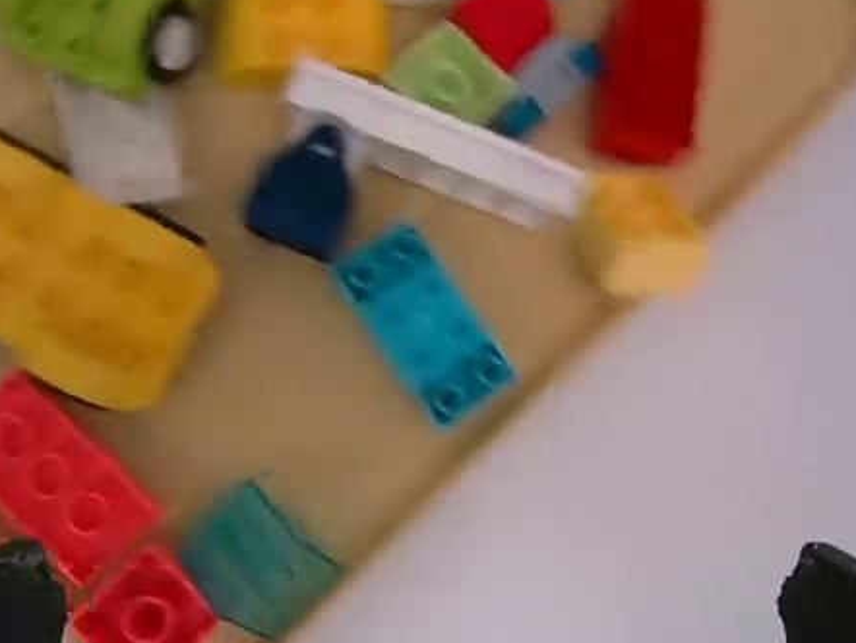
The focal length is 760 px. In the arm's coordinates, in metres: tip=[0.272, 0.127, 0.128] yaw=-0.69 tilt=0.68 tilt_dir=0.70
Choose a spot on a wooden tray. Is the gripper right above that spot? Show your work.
Wooden tray: pixel (341, 440)
Going straight down, the gripper lands at: (349, 515)
Error right in the picture ≈ -0.003 m
Error up in the picture ≈ 0.025 m
Picture right, in the arm's axes = (cos(yaw), sin(yaw)) = (cos(-0.69), sin(-0.69)) = (0.771, -0.637)
Picture up, in the arm's axes = (-sin(yaw), cos(yaw)) = (0.637, 0.771)
Move = error right × picture right + error up × picture up = -0.003 × (0.771, -0.637) + 0.025 × (0.637, 0.771) = (0.014, 0.021) m
New position = tip + move = (0.272, 0.127) + (0.014, 0.021) = (0.286, 0.148) m
Distance to move = √(0.014² + 0.021²) = 0.025 m
Lined up (within 0.02 m)? 0.025 ≥ 0.02, so no
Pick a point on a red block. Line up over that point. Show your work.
Red block: pixel (49, 477)
Going straight down, the gripper lands at: (349, 515)
Error right in the picture ≈ -0.093 m
Error up in the picture ≈ 0.013 m
Picture right, in the arm's axes = (cos(yaw), sin(yaw)) = (cos(-0.69), sin(-0.69)) = (0.771, -0.637)
Picture up, in the arm's axes = (-sin(yaw), cos(yaw)) = (0.637, 0.771)
Move = error right × picture right + error up × picture up = -0.093 × (0.771, -0.637) + 0.013 × (0.637, 0.771) = (-0.063, 0.069) m
New position = tip + move = (0.272, 0.127) + (-0.063, 0.069) = (0.209, 0.196) m
Distance to move = √((-0.063)² + 0.069²) = 0.093 m
Already lined up (within 0.02 m)? 0.093 ≥ 0.02, so no
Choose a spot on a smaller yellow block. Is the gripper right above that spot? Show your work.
Smaller yellow block: pixel (297, 30)
Going straight down, the gripper lands at: (349, 515)
Error right in the picture ≈ -0.021 m
Error up in the picture ≈ 0.160 m
Picture right, in the arm's axes = (cos(yaw), sin(yaw)) = (cos(-0.69), sin(-0.69)) = (0.771, -0.637)
Picture up, in the arm's axes = (-sin(yaw), cos(yaw)) = (0.637, 0.771)
Move = error right × picture right + error up × picture up = -0.021 × (0.771, -0.637) + 0.160 × (0.637, 0.771) = (0.086, 0.137) m
New position = tip + move = (0.272, 0.127) + (0.086, 0.137) = (0.358, 0.264) m
Distance to move = √(0.086² + 0.137²) = 0.162 m
Lined up (within 0.02 m)? 0.162 ≥ 0.02, so no
